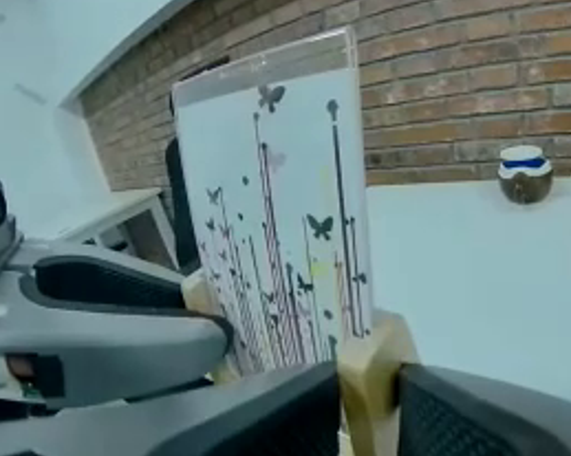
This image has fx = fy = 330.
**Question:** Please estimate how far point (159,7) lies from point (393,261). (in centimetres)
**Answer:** That's roughly 113.7 cm.

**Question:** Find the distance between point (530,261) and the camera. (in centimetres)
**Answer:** The camera is 34.4 cm from point (530,261).

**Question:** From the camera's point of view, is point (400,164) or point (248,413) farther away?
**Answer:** That's point (400,164).

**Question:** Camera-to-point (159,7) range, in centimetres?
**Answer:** The depth is 102.0 cm.

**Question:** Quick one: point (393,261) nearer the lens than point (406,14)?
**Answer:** Yes

